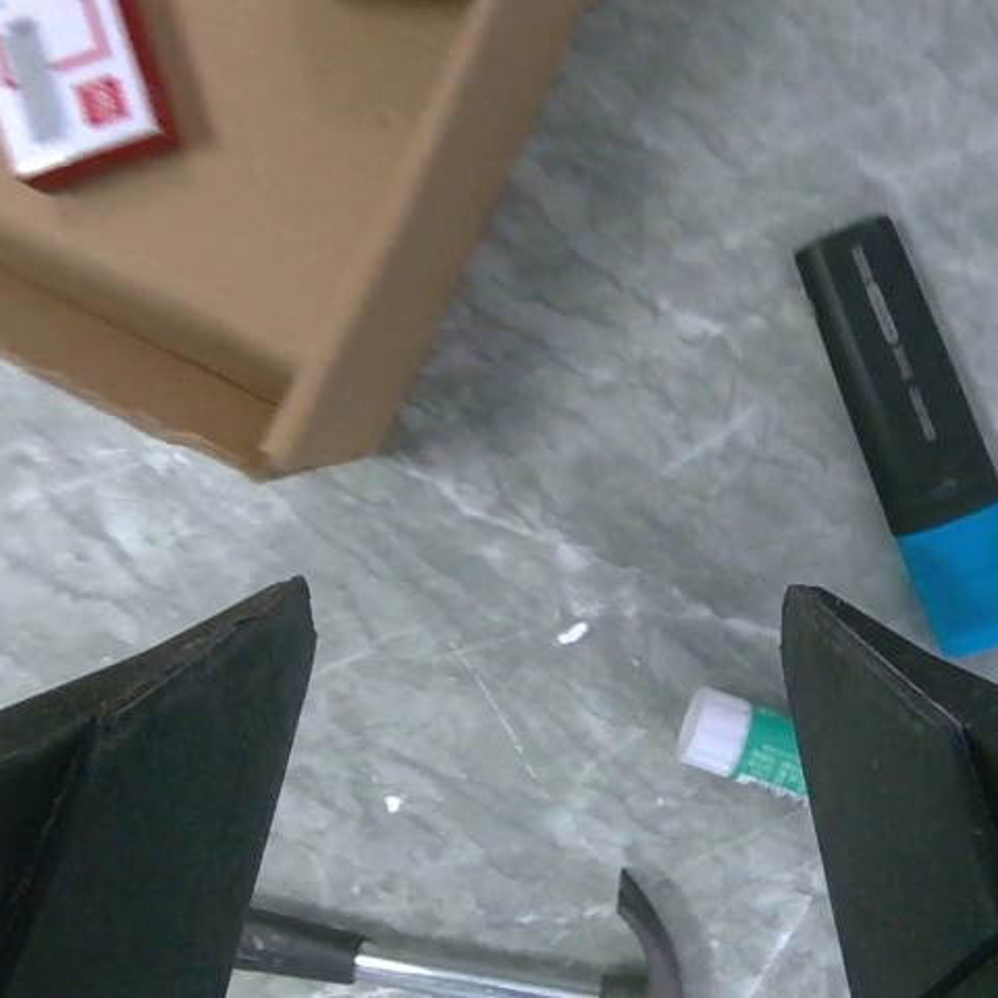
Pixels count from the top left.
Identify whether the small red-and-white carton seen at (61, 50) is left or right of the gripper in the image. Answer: I'd say left.
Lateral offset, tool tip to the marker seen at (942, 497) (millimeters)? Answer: For the marker seen at (942, 497): 90 millimeters to the right.
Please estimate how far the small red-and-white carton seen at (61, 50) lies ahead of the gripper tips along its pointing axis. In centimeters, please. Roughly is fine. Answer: About 13 centimeters along the axis.
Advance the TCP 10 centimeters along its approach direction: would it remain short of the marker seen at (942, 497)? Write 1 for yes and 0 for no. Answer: 0
